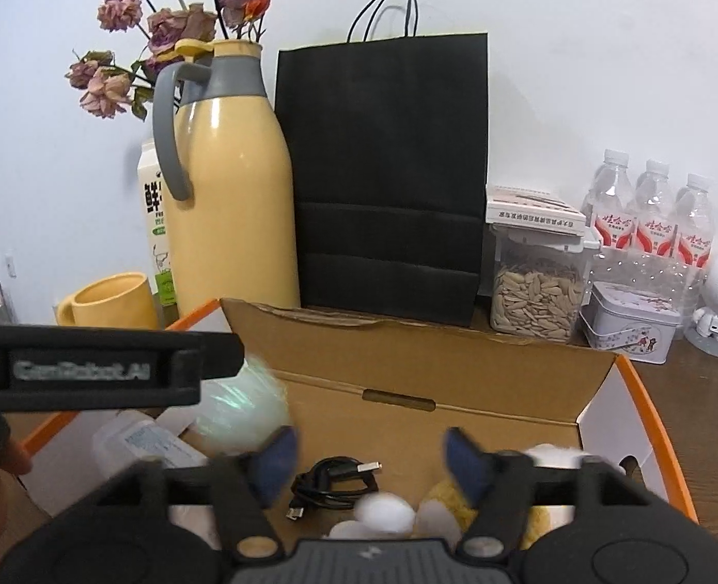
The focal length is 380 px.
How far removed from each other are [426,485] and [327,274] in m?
0.303

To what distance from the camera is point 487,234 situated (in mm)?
405

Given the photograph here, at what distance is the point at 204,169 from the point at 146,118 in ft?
1.567

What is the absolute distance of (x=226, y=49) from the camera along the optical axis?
297 mm

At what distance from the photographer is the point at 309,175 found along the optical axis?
0.446 m

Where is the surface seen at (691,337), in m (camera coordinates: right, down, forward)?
(0.463, 0.044, 0.385)

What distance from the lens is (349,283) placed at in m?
0.463

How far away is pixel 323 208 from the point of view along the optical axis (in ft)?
1.469

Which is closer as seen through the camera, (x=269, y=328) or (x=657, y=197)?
(x=269, y=328)

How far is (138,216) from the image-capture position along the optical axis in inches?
27.69

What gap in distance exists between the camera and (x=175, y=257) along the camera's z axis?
352 millimetres

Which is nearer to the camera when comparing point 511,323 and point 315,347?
point 315,347

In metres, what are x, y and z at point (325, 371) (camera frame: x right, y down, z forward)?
(-0.028, 0.065, 0.311)

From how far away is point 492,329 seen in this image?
0.418 metres

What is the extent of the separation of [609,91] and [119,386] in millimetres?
560

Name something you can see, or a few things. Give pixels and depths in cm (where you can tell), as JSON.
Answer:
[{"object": "white cap", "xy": [385, 513], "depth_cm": 17.7}, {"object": "black cable", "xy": [333, 480]}]

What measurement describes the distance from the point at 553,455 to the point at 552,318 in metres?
0.236

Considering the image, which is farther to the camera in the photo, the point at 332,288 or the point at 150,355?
the point at 332,288
